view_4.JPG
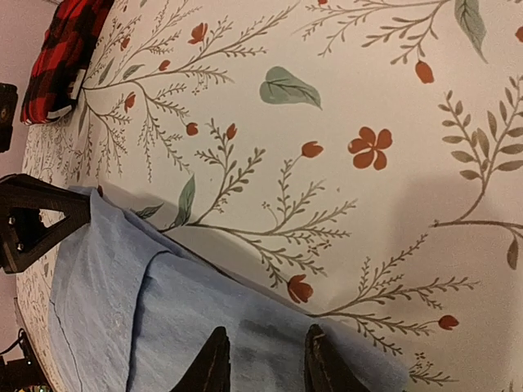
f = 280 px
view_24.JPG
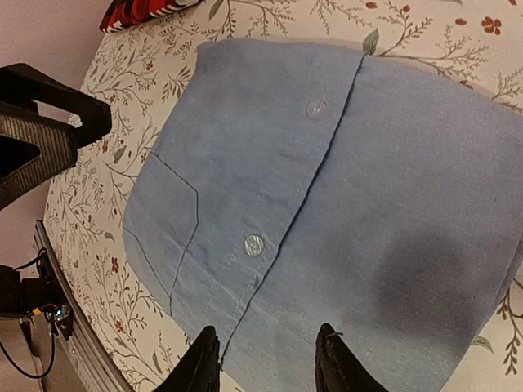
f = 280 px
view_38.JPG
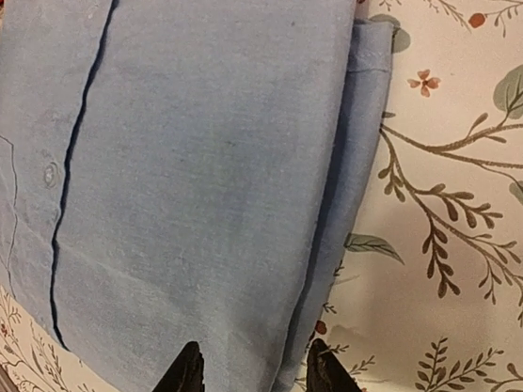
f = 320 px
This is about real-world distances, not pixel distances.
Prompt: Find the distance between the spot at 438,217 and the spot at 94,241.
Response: Around 16.6 centimeters

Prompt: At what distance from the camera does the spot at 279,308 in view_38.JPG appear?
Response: Around 11.5 centimeters

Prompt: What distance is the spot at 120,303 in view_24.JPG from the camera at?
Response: Around 28.2 centimeters

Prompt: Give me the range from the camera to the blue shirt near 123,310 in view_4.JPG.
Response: Around 13.6 centimeters

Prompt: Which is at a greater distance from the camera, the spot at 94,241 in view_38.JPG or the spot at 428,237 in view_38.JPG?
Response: The spot at 94,241 in view_38.JPG

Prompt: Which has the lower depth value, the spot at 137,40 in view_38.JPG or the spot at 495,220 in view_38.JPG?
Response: The spot at 495,220 in view_38.JPG

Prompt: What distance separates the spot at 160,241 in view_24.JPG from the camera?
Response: Around 21.3 centimeters

